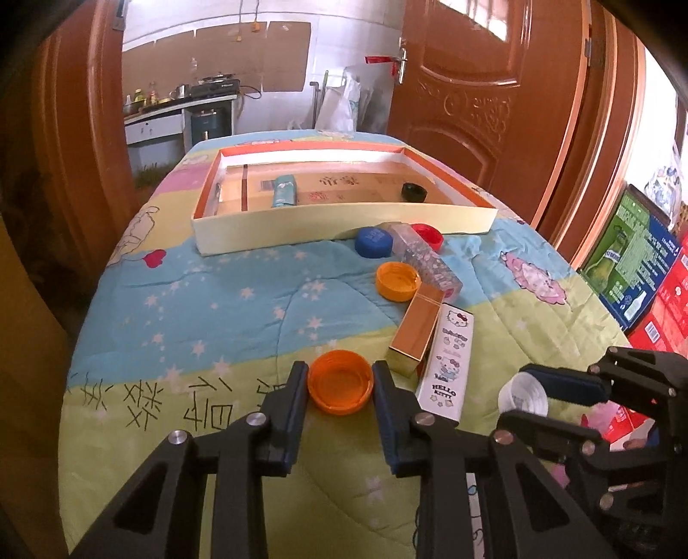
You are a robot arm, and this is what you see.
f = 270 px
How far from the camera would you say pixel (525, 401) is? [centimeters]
~10.4 centimeters
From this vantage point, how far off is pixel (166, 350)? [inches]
~4.9 inches
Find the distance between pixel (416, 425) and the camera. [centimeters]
~7.5 centimeters
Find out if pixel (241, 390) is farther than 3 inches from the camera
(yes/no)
yes
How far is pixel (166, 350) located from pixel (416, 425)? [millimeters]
~133 millimeters
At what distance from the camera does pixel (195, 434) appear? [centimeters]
~9.6 centimeters
